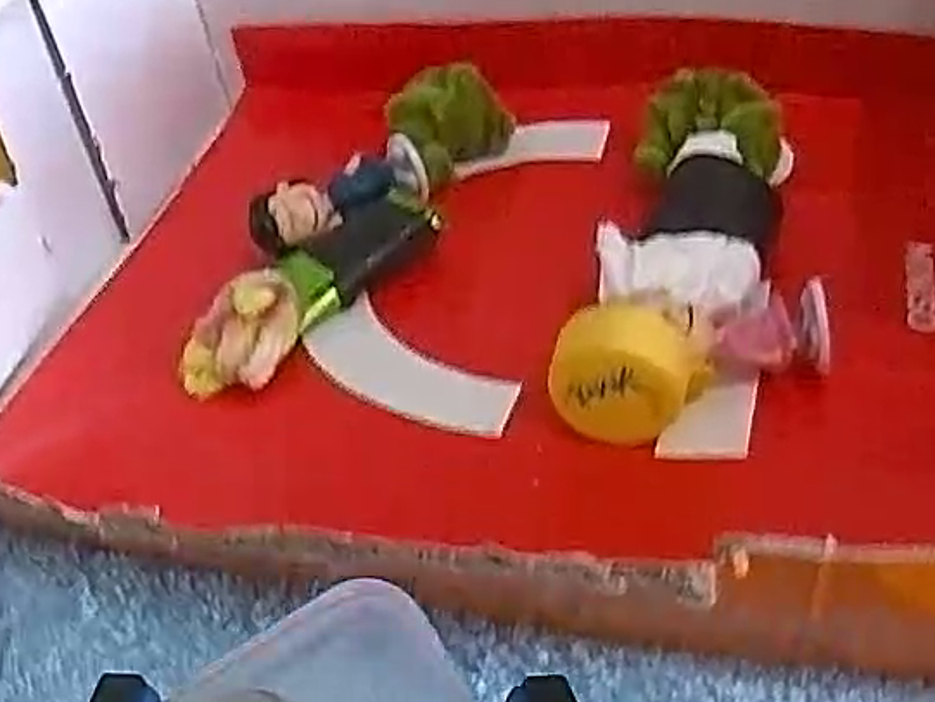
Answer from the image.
Give me the depth of the yellow cap @ column 626, row 372. Reply in plain English.
=> Roughly 21.1 cm from the viewpoint.
Can the hand, opened 1 cm, get around the yellow cap @ column 626, row 372? True or false?
=> false
